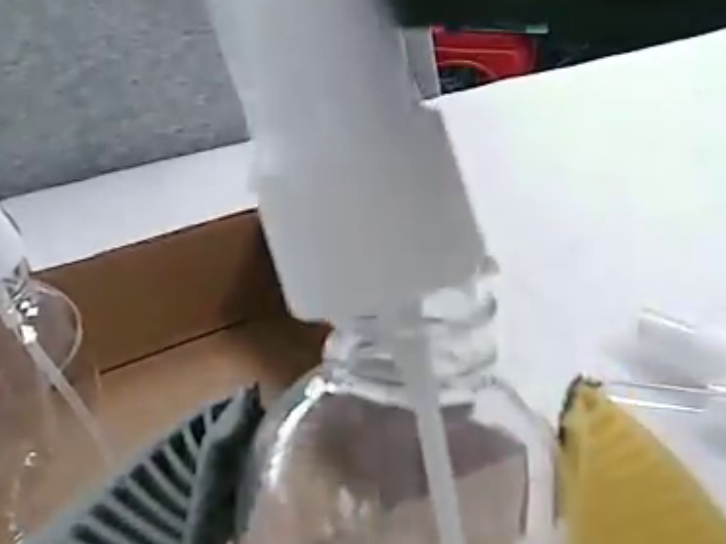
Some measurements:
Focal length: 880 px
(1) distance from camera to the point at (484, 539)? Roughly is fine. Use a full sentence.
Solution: Seen from the camera, the point at (484, 539) lies at a depth of 4 in.
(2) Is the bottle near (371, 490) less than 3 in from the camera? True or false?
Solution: False.
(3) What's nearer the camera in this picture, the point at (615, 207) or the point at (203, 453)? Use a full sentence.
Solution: In the depth comparison of the point at (615, 207) and the point at (203, 453), the closer one is the point at (203, 453).
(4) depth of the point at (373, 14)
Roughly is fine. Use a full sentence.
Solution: The estimated depth of the point at (373, 14) from the camera is 4 in.
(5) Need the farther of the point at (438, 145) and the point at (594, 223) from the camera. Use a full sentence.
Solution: Measured from the camera, the farther of the point at (438, 145) and the point at (594, 223) is the point at (594, 223).
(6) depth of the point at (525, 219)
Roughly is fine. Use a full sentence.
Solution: Along the camera's viewing axis, the point at (525, 219) is 18 in out.
